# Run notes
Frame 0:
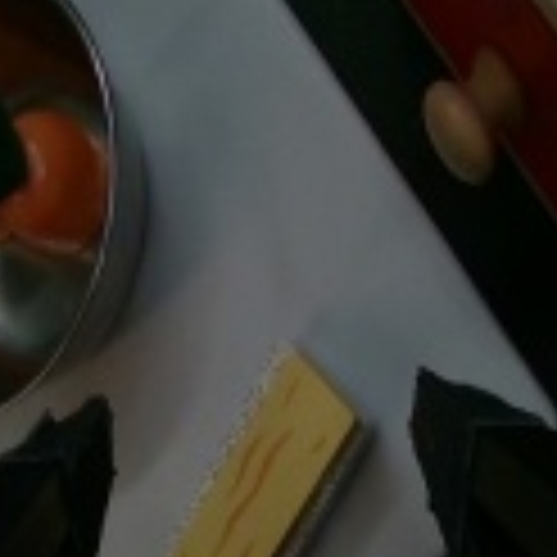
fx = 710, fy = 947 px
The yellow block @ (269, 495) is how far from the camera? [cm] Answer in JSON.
{"answer_cm": 21.7}
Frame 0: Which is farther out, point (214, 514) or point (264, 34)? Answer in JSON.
{"answer": "point (264, 34)"}
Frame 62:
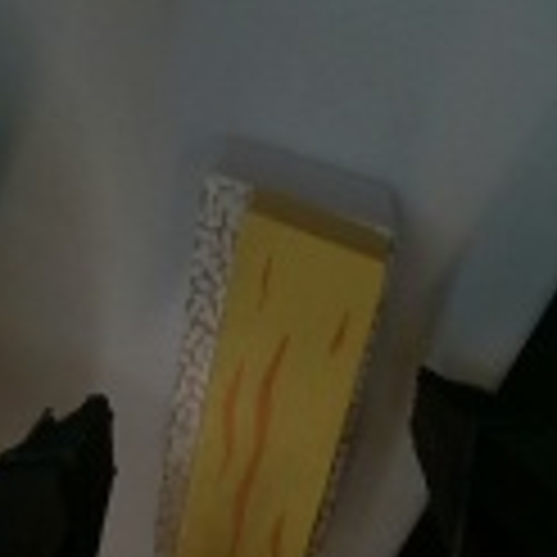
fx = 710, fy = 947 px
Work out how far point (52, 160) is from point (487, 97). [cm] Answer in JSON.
{"answer_cm": 9.4}
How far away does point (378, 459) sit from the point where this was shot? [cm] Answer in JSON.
{"answer_cm": 16.9}
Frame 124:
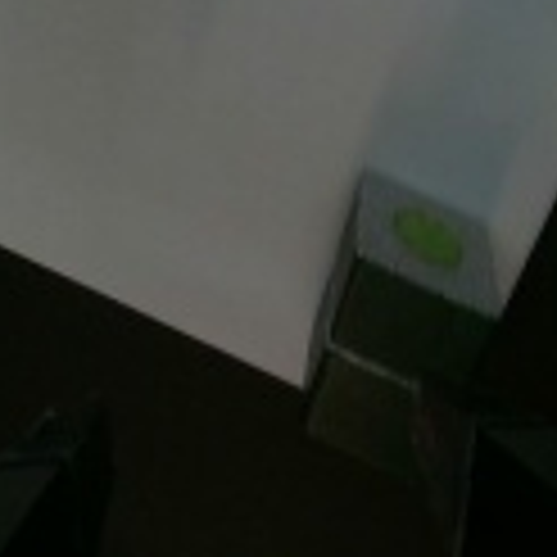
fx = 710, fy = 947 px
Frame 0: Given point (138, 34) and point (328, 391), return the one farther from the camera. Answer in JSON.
{"answer": "point (138, 34)"}
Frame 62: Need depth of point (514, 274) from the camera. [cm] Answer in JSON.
{"answer_cm": 15.4}
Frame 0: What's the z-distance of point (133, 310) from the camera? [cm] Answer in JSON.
{"answer_cm": 26.9}
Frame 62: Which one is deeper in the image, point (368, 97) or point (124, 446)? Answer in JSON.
{"answer": "point (124, 446)"}
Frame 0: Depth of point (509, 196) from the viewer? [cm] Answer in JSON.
{"answer_cm": 24.0}
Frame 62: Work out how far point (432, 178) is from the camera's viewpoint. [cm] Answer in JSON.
{"answer_cm": 15.1}
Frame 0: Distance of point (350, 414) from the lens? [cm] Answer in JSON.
{"answer_cm": 21.7}
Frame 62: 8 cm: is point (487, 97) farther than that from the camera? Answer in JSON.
{"answer": true}
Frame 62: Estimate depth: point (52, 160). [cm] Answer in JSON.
{"answer_cm": 15.9}
